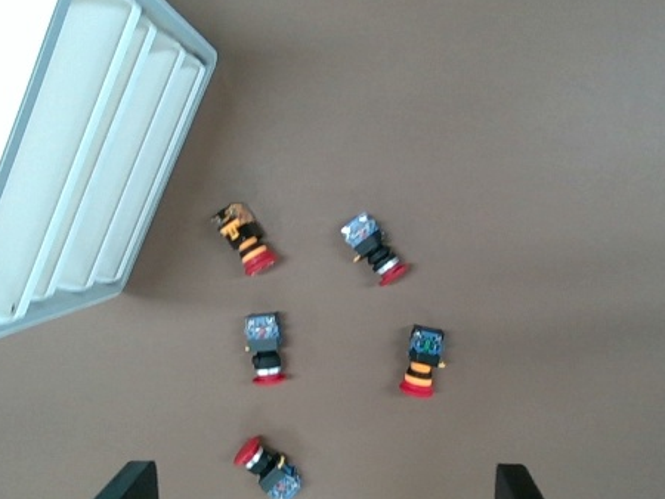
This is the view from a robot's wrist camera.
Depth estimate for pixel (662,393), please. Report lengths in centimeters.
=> About 62.9 centimeters.
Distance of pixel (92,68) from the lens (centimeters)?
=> About 41.9 centimeters.
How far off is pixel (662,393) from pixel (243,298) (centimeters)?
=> About 49.4 centimeters.
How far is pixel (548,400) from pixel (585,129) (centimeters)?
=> About 30.8 centimeters.
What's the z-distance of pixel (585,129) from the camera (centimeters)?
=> About 61.5 centimeters.
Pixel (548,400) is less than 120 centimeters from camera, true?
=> Yes.
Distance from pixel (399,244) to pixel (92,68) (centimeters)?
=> About 35.0 centimeters.
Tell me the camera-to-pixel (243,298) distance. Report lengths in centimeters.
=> About 65.7 centimeters.
